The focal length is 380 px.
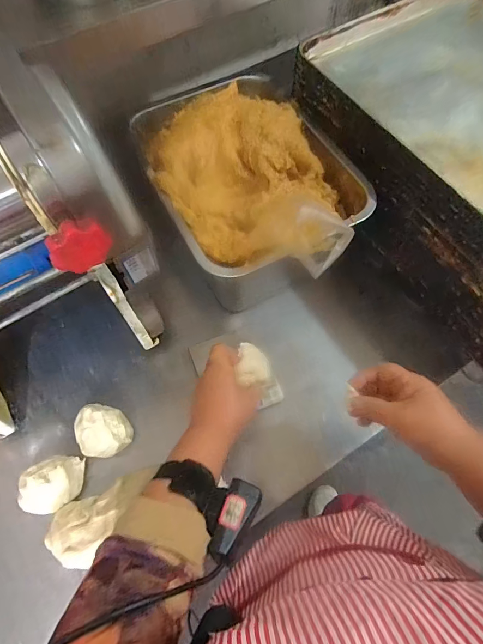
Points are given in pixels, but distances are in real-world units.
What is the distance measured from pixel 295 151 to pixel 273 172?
0.041 m

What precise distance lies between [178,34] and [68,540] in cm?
92.1

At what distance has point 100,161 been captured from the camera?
321 millimetres

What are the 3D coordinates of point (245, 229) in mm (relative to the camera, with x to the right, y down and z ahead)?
(5, -121, 491)

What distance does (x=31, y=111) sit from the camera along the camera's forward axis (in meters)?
0.271

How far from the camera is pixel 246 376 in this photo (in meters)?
0.472

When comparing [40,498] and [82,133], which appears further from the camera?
[40,498]

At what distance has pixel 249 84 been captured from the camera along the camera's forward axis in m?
0.608

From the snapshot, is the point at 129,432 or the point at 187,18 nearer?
the point at 129,432

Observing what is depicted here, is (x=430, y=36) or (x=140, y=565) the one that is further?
(x=430, y=36)

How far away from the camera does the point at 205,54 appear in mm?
841

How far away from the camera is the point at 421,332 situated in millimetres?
619

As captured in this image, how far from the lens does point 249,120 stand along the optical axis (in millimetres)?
515

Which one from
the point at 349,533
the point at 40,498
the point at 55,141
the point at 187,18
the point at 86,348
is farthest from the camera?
the point at 187,18

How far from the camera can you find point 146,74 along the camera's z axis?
2.613 feet

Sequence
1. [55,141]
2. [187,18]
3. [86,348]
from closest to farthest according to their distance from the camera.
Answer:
[55,141]
[86,348]
[187,18]

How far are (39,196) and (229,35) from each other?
799mm

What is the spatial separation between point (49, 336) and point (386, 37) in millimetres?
721

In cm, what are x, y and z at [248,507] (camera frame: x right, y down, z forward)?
(0.6, 17.7, 35.9)

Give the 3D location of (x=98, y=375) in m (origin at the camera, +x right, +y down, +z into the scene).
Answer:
(-0.212, 0.080, 0.561)

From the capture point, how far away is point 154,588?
285mm

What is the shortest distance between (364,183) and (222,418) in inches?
14.19

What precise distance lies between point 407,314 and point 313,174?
0.907ft
